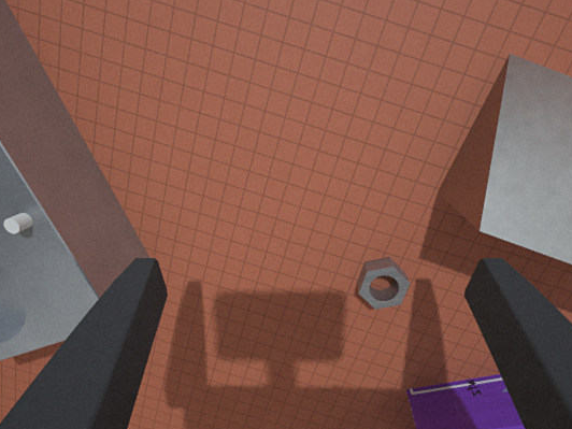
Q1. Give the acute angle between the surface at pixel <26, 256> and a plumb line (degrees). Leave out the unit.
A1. 90

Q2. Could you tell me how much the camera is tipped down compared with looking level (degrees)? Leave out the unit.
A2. 71

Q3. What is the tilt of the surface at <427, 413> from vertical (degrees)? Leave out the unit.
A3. 0

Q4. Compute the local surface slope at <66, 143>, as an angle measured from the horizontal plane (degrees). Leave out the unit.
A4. 90

